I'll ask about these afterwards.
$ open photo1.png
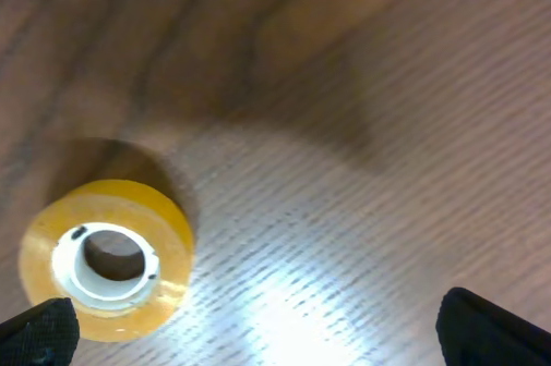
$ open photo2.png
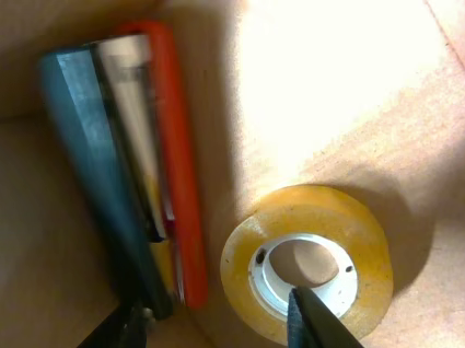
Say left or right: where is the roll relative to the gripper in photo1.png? left
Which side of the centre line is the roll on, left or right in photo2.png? right
